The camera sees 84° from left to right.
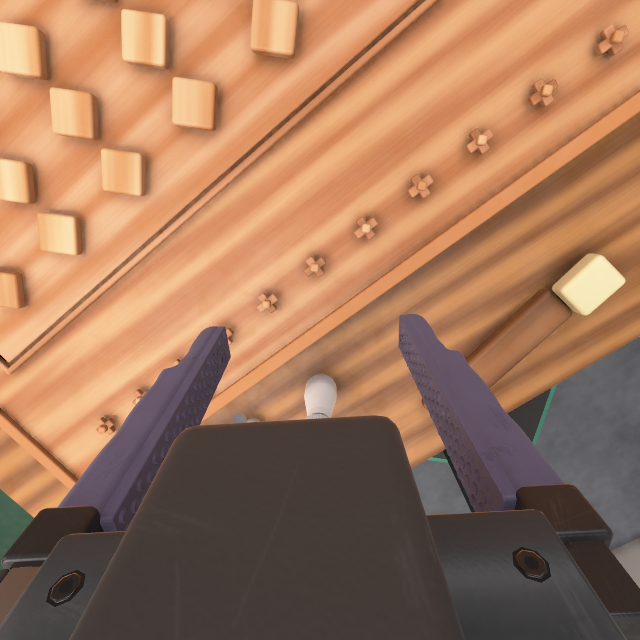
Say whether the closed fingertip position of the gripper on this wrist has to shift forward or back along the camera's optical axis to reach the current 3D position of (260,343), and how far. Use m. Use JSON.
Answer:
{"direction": "forward", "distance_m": 0.291}

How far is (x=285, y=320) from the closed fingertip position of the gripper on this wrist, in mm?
284

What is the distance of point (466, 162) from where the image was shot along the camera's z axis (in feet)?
1.28

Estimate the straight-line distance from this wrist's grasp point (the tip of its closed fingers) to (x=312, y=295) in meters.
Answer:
0.27

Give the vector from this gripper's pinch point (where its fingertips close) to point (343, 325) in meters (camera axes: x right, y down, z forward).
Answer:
(0.035, 0.000, 0.311)

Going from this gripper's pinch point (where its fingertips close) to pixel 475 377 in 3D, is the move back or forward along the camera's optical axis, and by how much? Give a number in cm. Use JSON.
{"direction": "back", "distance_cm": 5.6}

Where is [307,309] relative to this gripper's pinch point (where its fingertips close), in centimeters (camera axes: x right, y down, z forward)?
(-1.2, -2.1, 27.5)

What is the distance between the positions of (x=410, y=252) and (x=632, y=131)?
0.928 feet

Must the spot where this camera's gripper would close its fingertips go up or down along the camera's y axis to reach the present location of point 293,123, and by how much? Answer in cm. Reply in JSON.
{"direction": "up", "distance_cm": 21.8}

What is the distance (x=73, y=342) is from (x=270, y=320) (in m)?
0.27

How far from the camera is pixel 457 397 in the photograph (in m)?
0.10

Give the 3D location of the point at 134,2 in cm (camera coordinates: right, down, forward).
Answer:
(-18.7, -32.0, 35.6)

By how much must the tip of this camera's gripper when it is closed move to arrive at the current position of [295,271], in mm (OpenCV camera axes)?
(-27, -67, 263)

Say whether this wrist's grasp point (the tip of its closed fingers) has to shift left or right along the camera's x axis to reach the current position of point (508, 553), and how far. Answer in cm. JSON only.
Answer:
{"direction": "right", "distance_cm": 3.1}

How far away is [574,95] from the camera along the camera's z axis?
0.37m

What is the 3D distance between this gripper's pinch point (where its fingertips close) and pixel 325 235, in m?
0.27

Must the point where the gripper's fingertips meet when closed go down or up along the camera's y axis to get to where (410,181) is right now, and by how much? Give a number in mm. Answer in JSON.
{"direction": "up", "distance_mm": 164}

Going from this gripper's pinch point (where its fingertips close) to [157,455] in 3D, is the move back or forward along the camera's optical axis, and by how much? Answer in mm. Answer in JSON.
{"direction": "back", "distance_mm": 75}

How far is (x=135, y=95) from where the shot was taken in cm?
37.9

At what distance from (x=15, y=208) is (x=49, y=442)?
326 millimetres
